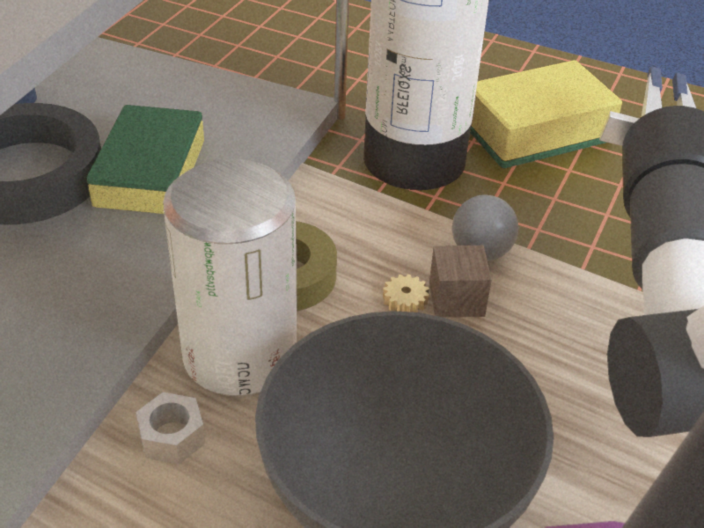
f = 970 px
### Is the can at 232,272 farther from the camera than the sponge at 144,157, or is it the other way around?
the sponge

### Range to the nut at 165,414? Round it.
~53 cm

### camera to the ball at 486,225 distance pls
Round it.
~61 cm

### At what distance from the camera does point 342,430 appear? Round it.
~52 cm

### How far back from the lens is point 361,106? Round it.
~77 cm

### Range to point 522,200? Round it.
~69 cm

